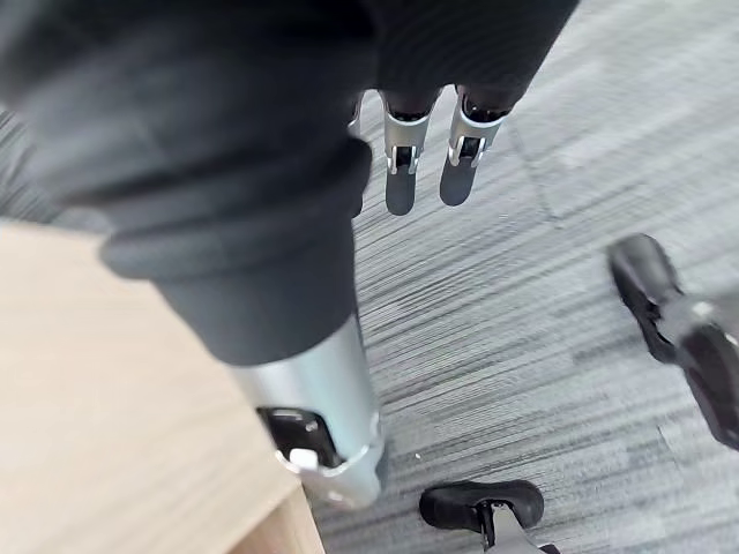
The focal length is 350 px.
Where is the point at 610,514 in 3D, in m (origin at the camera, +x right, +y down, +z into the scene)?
(0.364, 0.325, 0.500)

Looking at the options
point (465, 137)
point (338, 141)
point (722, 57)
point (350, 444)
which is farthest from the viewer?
point (722, 57)

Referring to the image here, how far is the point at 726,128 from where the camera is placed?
1.502 ft

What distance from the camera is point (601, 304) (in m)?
0.506

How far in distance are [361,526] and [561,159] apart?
2.283 ft

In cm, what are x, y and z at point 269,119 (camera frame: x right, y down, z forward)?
(-1.2, -2.3, 4.8)

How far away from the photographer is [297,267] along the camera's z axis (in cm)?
6.5

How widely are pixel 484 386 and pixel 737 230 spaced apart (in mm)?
394

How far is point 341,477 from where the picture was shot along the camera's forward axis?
0.119 meters

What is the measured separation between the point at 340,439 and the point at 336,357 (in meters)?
0.033

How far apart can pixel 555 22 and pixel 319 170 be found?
52 mm

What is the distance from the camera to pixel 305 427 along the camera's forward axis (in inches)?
3.99

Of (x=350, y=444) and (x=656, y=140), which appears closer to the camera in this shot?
(x=350, y=444)

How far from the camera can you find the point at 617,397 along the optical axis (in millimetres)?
499

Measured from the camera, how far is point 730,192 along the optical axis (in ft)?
1.497

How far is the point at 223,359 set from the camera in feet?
0.292

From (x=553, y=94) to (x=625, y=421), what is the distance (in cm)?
49.4

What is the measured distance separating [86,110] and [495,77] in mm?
65

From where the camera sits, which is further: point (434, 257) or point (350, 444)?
point (434, 257)

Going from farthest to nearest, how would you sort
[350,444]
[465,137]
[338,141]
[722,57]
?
1. [722,57]
2. [465,137]
3. [350,444]
4. [338,141]

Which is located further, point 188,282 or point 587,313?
point 587,313

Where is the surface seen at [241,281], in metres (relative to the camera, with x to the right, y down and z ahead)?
(-0.021, -0.002, 0.064)

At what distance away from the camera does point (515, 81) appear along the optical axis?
7.0cm
